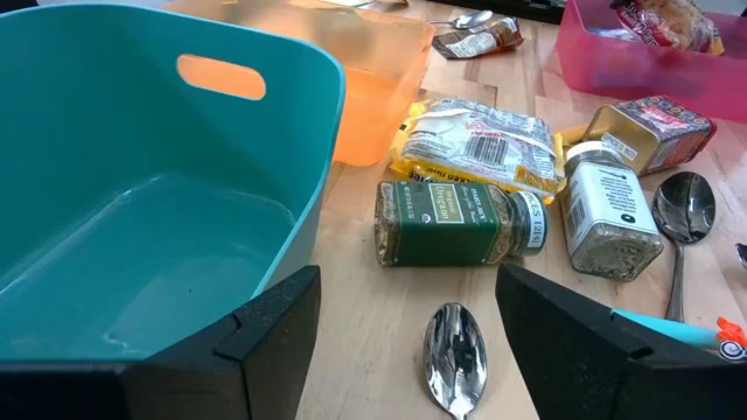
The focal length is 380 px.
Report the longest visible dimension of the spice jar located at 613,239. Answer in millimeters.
112 millimeters.
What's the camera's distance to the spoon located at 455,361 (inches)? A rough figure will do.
8 inches.
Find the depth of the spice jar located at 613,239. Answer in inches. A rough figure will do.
9 inches.
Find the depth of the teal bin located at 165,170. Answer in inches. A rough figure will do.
11 inches.
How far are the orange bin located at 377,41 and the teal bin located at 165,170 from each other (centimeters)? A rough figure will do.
27 centimeters.
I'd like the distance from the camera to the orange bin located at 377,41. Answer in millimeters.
421 millimeters.
